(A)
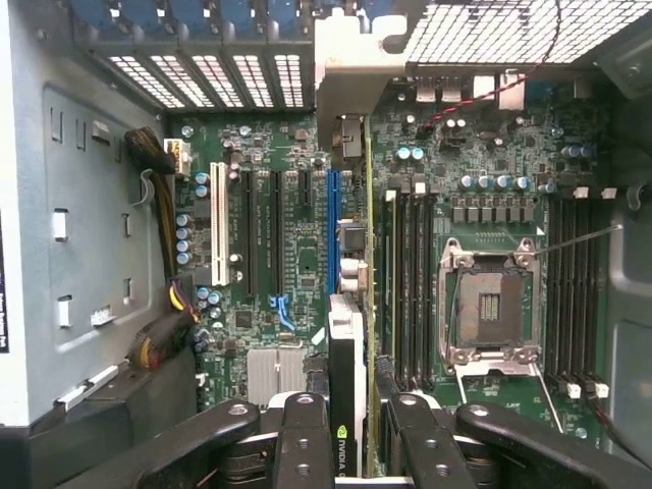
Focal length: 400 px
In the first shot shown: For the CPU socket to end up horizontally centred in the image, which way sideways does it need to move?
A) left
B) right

A

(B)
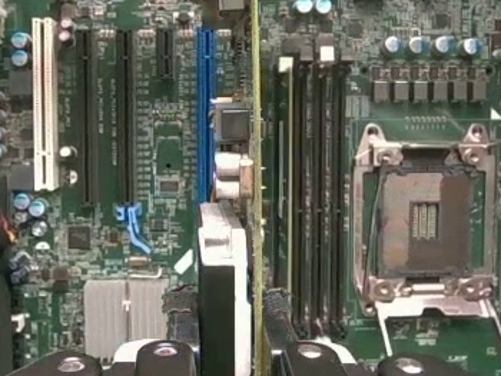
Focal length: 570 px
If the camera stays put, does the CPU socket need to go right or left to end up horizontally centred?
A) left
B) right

A

